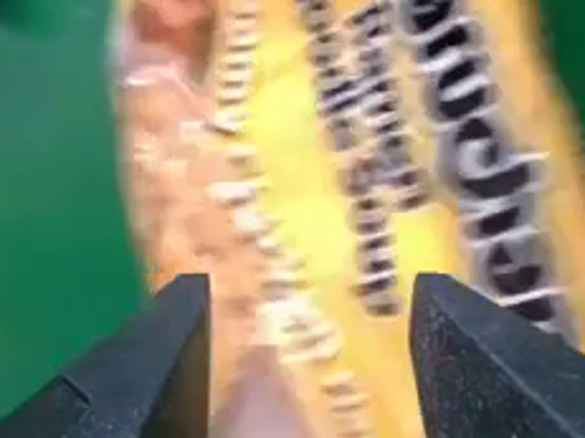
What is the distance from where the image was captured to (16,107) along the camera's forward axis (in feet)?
0.97

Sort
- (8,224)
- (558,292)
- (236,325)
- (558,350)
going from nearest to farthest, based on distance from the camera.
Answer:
(558,350)
(558,292)
(236,325)
(8,224)

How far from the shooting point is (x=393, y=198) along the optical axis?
0.14 m

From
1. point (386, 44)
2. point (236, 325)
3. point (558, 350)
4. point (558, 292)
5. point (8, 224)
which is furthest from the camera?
point (8, 224)

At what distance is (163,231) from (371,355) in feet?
0.20

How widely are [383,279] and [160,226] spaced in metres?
0.06

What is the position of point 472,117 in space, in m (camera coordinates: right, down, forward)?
(0.028, -0.016, 0.129)

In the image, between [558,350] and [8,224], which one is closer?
[558,350]

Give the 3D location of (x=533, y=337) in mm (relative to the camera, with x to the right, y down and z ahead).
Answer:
(25, 12, 87)

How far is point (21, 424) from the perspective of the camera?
67 millimetres

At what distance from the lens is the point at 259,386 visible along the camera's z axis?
0.523ft

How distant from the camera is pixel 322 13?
0.492 ft

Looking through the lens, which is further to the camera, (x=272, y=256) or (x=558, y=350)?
(x=272, y=256)

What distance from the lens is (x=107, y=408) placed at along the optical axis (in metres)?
0.07

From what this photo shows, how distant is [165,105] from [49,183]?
0.379 feet

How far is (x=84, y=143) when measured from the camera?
26.5 centimetres

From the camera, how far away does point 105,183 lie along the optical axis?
25.8cm

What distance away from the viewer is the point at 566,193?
0.12 m

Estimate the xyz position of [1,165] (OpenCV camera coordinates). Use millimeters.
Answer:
(-110, -20, 306)

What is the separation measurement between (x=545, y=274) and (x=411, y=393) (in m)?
0.03

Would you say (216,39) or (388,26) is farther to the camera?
(216,39)

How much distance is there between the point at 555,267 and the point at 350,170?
4.0 centimetres

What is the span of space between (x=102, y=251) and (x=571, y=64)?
16.2cm
